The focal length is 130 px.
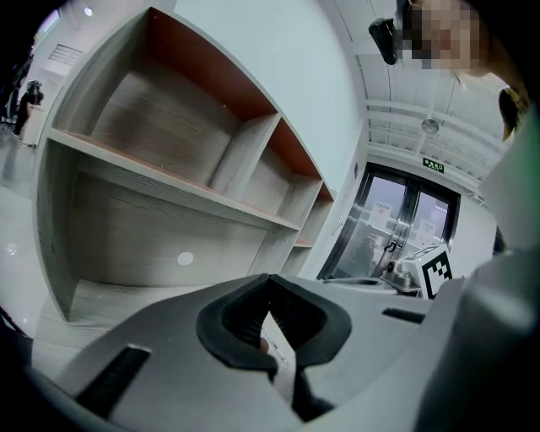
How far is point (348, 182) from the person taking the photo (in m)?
1.382

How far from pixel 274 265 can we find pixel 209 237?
270 mm

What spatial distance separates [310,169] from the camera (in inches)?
16.56

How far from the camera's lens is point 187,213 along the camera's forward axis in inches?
11.59

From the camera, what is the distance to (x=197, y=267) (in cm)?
36.7

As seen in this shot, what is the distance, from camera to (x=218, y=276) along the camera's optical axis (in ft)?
1.454

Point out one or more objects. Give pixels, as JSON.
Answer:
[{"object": "glass door", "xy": [396, 229]}]

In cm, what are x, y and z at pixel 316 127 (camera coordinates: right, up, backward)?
(23.5, 41.9, -52.8)

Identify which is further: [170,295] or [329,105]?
[329,105]

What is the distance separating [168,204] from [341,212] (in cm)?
189.2

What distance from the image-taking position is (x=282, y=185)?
1.659 ft

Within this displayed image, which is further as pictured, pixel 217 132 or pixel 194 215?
pixel 194 215

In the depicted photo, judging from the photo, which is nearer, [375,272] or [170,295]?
[170,295]

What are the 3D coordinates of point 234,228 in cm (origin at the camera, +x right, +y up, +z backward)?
(-11.3, -4.9, -42.0)

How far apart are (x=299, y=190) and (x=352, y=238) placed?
2.060 metres

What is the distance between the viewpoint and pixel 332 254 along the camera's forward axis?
79.97 inches

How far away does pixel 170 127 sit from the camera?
0.653 feet

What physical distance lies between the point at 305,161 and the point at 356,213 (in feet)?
7.138
